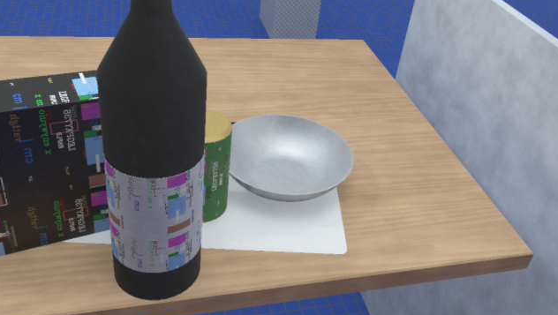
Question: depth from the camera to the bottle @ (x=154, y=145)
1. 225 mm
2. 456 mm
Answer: 2

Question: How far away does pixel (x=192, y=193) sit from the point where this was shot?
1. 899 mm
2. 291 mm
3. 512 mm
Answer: 3

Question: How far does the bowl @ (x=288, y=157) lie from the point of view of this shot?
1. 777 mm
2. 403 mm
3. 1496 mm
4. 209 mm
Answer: 1

